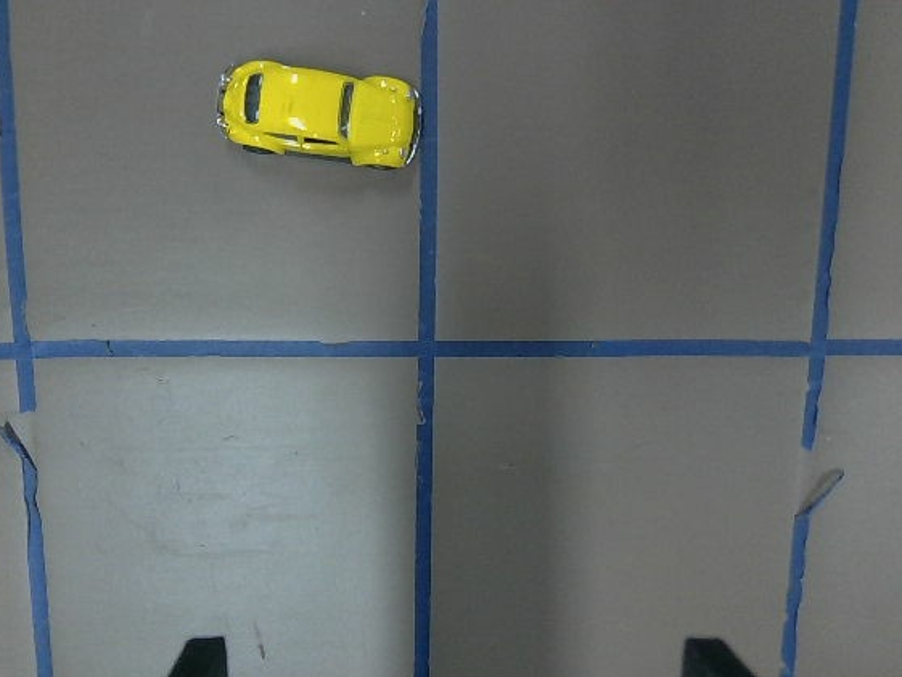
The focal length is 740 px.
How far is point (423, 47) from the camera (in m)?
0.428
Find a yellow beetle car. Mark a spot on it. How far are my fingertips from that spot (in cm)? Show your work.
Where the fingertips would meet: at (449, 655), depth ≈ 16.0 cm
Yellow beetle car: at (275, 108), depth ≈ 40.4 cm
Forward = object depth − fingertip depth = 40.4 − 16.0 = 24.4 cm
Right of the fingertips ≈ -7.6 cm
Down from the fingertips ≈ -20.9 cm
Distance = √(forward² + right² + down²) = √(24.4² + (-7.6)² + (-20.9)²) = 33.0 cm
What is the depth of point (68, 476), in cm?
45.9
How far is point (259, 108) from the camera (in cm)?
40.5
